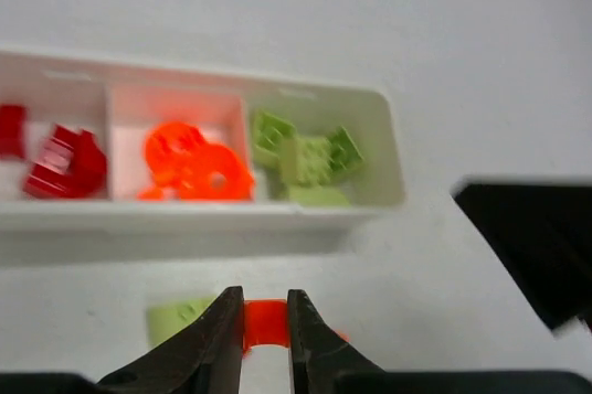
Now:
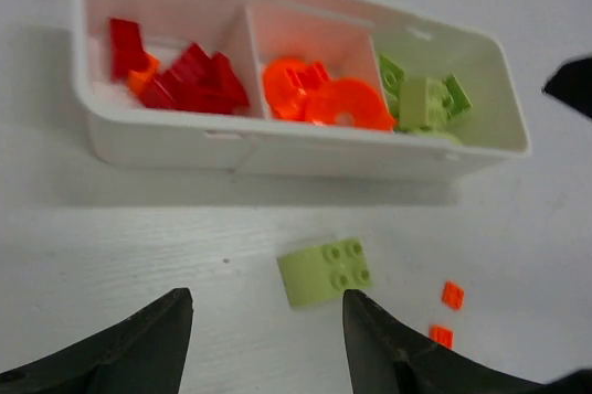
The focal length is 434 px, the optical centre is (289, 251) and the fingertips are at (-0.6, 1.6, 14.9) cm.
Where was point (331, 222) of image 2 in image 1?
[204, 274]
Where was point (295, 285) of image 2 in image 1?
[154, 336]
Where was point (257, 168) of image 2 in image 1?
[130, 231]
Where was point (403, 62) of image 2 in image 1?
[291, 117]
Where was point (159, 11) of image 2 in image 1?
[37, 95]
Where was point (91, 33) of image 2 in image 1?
out of view
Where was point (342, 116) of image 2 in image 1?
[216, 178]
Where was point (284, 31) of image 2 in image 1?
[156, 103]
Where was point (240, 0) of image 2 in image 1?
[100, 83]
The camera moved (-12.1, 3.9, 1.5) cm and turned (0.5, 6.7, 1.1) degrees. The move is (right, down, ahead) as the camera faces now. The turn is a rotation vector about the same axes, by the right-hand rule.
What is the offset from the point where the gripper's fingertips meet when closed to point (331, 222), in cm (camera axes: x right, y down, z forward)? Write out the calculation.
In image 1: (204, 274)
Lens distortion: small
Without the rotation = (204, 274) rotated by (-0.5, -6.7, -1.1) degrees = (150, 281)
Parallax in x = 150 − 331 = -181 px
Pixels from centre = 150 − 289 = -139 px
Depth = (focal length × move right − pixels from centre × move ahead) / parallax = (434 × (-12.1) − (-139) × 1.5) / (-181) = (-5251.4 − (-208.5)) / (-181) = -5042.9 / (-181) = 27.9 cm
Right of the camera = (x − centre x) × depth / focal length = (331 − 289) × 27.9 / 434 = 2.7 cm
Down from the camera = (y − centre y) × depth / focal length = (222 − 251) × 27.9 / 434 = -1.9 cm
Offset = (right, down, depth) − fingertips = (2.7, -1.9, 27.9) − (-0.6, 1.6, 14.9) = (3.3, -3.5, 13.0) cm
Between the fingers? no
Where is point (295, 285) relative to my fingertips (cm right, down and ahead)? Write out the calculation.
In image 1: (154, 336)
Lens distortion: small
Without the rotation = (154, 336) rotated by (-0.5, -6.7, -1.1) degrees = (97, 347)
Parallax in x = 97 − 295 = -198 px
Pixels from centre = 97 − 289 = -192 px
Depth = (focal length × move right − pixels from centre × move ahead) / parallax = (434 × (-12.1) − (-192) × 1.5) / (-198) = (-5251.4 − (-288)) / (-198) = -4963.4 / (-198) = 25.1 cm
Right of the camera = (x − centre x) × depth / focal length = (295 − 289) × 25.1 / 434 = 0.3 cm
Down from the camera = (y − centre y) × depth / focal length = (285 − 251) × 25.1 / 434 = 2.0 cm
Offset = (right, down, depth) − fingertips = (0.3, 2.0, 25.1) − (-0.6, 1.6, 14.9) = (0.9, 0.4, 10.2) cm
Between the fingers? no
